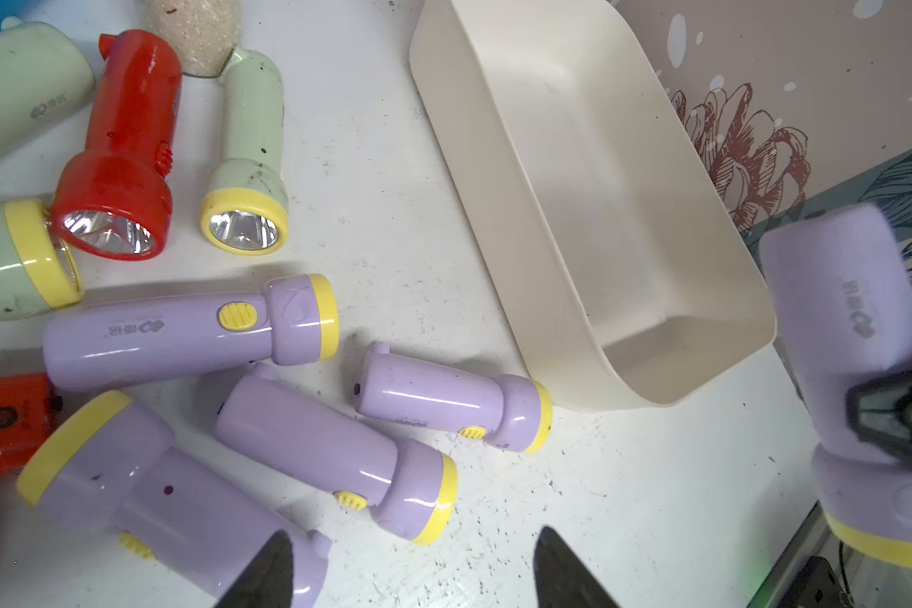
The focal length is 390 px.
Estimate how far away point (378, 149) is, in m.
0.310
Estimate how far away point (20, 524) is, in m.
0.160
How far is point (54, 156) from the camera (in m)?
0.208
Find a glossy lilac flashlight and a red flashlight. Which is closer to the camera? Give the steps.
Glossy lilac flashlight: pixel (397, 479), depth: about 19.4 cm
Red flashlight: pixel (110, 210), depth: about 17.2 cm
Compare the depths: 17.2 < 19.4
Answer: red flashlight
